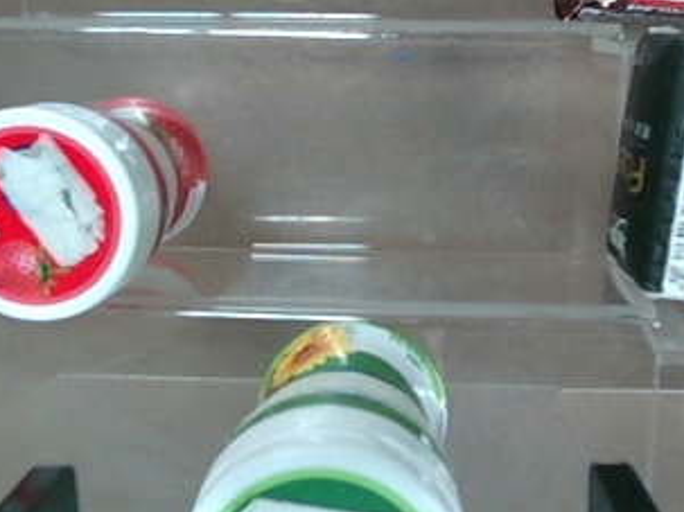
- Distance (the surface at (459, 323), the surface at (5, 258)): 0.12 m
- Distance (the surface at (1, 468), the surface at (551, 48)): 0.26 m
- Distance (the surface at (608, 71), the surface at (30, 244)): 0.25 m
- depth to the surface at (551, 48): 0.36 m
- depth to the surface at (75, 380): 0.29 m
- the surface at (608, 71) camera range: 0.36 m
